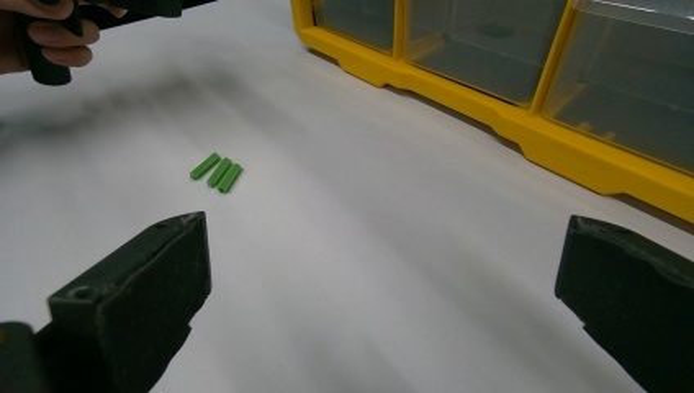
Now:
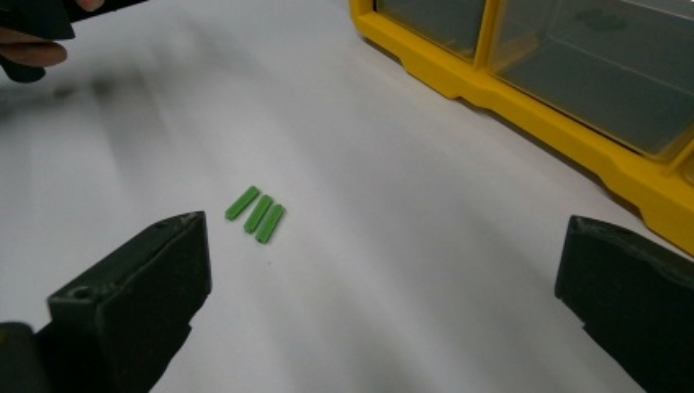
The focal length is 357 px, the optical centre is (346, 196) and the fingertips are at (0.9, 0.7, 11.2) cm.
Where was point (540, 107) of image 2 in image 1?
[443, 80]
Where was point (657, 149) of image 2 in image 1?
[523, 98]
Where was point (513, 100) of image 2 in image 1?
[423, 78]
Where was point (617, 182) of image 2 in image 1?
[502, 127]
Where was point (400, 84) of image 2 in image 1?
[339, 80]
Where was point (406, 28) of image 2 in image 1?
[341, 36]
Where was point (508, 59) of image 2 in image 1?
[420, 52]
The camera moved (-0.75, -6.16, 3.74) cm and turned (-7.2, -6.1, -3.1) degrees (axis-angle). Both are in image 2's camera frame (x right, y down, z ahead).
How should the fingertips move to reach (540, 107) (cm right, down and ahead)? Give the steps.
In image 1: (443, 80)
Lens distortion: small
With the camera's turn undone = (443, 80) rotated by (7.2, 6.1, 3.1) degrees = (500, 30)
Disparity in y = 30 − 107 = -77 px
Pixels from centre = 30 − 196 = -166 px
Depth = (focal length × move down − pixels from centre × move ahead) ÷ disparity = (357 × (-6.16) − (-166) × 3.74) ÷ (-77) = (-2199.12 − (-620.84)) ÷ (-77) = -1578.28 ÷ (-77) = 20.5 cm
Right of the camera = (x − centre x) × depth ÷ focal length = (540 − 346) × 20.5 ÷ 357 = 11.1 cm
Down from the camera = (y − centre y) × depth ÷ focal length = (107 − 196) × 20.5 ÷ 357 = -5.1 cm
Offset = (right, down, depth) − fingertips = (11.1, -5.1, 20.5) − (0.9, 0.7, 11.2) = (10.2, -5.8, 9.3) cm
Between the fingers? no
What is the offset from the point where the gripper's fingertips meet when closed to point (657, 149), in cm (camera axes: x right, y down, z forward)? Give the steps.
In image 1: (523, 98)
Lens distortion: small
With the camera's turn undone = (523, 98) rotated by (7.2, 6.1, 3.1) degrees = (590, 52)
Disparity in y = 52 − 149 = -97 px
Pixels from centre = 52 − 196 = -144 px
Depth = (focal length × move down − pixels from centre × move ahead) ÷ disparity = (357 × (-6.16) − (-144) × 3.74) ÷ (-97) = (-2199.12 − (-538.56)) ÷ (-97) = -1660.56 ÷ (-97) = 17.1 cm
Right of the camera = (x − centre x) × depth ÷ focal length = (657 − 346) × 17.1 ÷ 357 = 14.9 cm
Down from the camera = (y − centre y) × depth ÷ focal length = (149 − 196) × 17.1 ÷ 357 = -2.3 cm
Offset = (right, down, depth) − fingertips = (14.9, -2.3, 17.1) − (0.9, 0.7, 11.2) = (14.0, -3.0, 5.9) cm
Between the fingers? no
